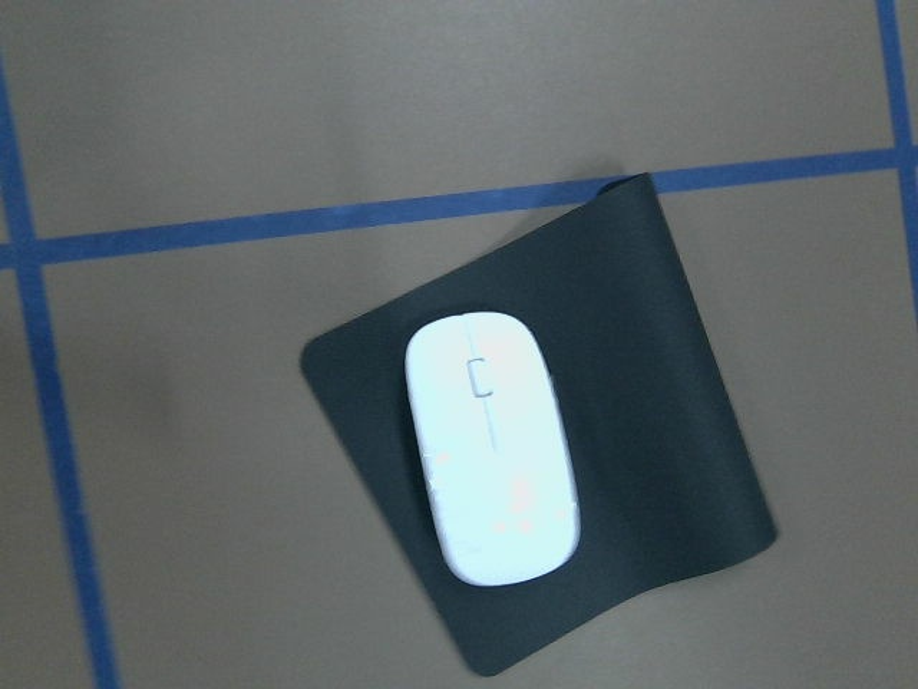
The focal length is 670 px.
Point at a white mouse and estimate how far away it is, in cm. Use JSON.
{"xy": [492, 444], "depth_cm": 26.1}
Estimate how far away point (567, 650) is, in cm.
29.6
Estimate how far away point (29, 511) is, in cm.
26.2
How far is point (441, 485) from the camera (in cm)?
26.0
